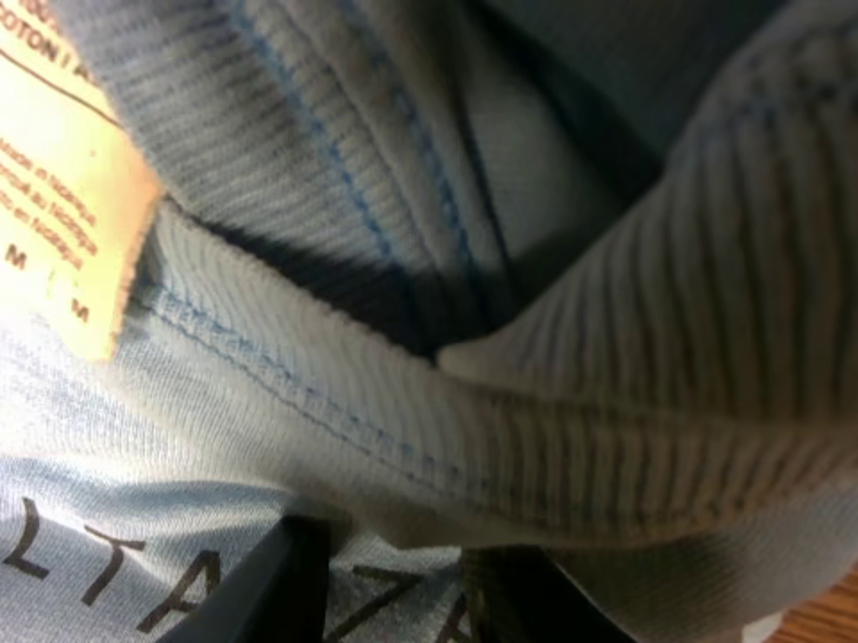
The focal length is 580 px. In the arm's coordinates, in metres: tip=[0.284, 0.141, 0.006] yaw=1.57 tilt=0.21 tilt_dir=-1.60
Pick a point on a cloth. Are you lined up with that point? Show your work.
Cloth: at (676, 404)
Going straight down, the gripper lands at: (393, 531)
Gap right in the image ≈ 0.034 m
Gap up in the image ≈ 0.037 m
Image right, in the arm's axes = (cos(yaw), sin(yaw)) = (cos(1.57), sin(1.57)) = (0.001, 1.000)
Image up, in the arm's axes = (-sin(yaw), cos(yaw)) = (-1.000, 0.001)
Move = gap right × image right + gap up × image up = 0.034 × (0.001, 1.000) + 0.037 × (-1.000, 0.001) = (-0.037, 0.034) m
New position = tip + move = (0.284, 0.141) + (-0.037, 0.034) = (0.247, 0.175) m
Length of the move = √((-0.037)² + 0.034²) = 0.050 m
Lined up (within 0.02 m)? 0.050 ≥ 0.02, so no
